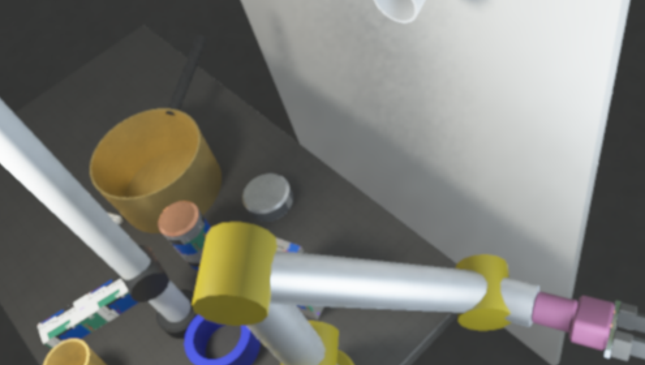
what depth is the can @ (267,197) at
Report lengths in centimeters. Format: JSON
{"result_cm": 111.3}
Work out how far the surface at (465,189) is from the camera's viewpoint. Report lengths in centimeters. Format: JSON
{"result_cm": 142.0}
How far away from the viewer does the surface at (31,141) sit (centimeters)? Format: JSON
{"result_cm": 69.2}
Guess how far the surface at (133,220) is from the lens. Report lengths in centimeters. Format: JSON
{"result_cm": 114.9}
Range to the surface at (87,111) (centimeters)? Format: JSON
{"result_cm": 141.0}
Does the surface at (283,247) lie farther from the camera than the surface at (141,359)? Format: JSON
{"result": false}
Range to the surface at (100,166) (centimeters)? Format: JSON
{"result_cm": 117.2}
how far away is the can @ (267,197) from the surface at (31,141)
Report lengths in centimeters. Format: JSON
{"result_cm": 47.6}
